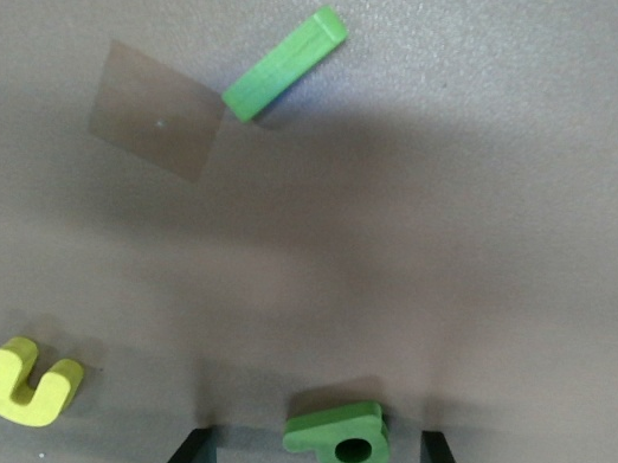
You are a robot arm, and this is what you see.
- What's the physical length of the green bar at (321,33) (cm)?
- ~3.2 cm
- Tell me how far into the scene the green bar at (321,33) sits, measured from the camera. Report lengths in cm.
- ~10.2 cm
